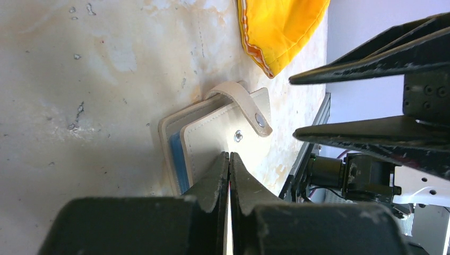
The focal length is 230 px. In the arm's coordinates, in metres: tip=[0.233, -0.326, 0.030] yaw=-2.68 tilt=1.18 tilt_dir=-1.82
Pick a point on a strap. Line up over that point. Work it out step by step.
Strap: at (230, 88)
Where the gripper would land: (202, 153)
Error right in the picture: about 0.002 m
Error up in the picture: about 0.045 m
Picture right, in the arm's axes = (cos(yaw), sin(yaw)) = (cos(-2.68), sin(-2.68)) = (-0.895, -0.445)
Picture up, in the arm's axes = (-sin(yaw), cos(yaw)) = (0.445, -0.895)
Move = error right * picture right + error up * picture up = 0.002 * (-0.895, -0.445) + 0.045 * (0.445, -0.895) = (0.018, -0.041) m
New position = tip + move = (0.233, -0.326) + (0.018, -0.041) = (0.251, -0.367) m
Distance to move = sqrt(0.018^2 + (-0.041)^2) = 0.045 m
Lined up before the move (within 0.02 m)? 0.045 >= 0.02, so no
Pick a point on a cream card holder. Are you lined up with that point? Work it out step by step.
Cream card holder: at (224, 124)
Where the gripper would land: (202, 153)
Error right in the picture: about -0.002 m
Error up in the picture: about 0.021 m
Picture right, in the arm's axes = (cos(yaw), sin(yaw)) = (cos(-2.68), sin(-2.68)) = (-0.895, -0.445)
Picture up, in the arm's axes = (-sin(yaw), cos(yaw)) = (0.445, -0.895)
Move = error right * picture right + error up * picture up = -0.002 * (-0.895, -0.445) + 0.021 * (0.445, -0.895) = (0.011, -0.018) m
New position = tip + move = (0.233, -0.326) + (0.011, -0.018) = (0.244, -0.344) m
Distance to move = sqrt(0.011^2 + (-0.018)^2) = 0.021 m
Lined up (within 0.02 m)? 0.021 >= 0.02, so no
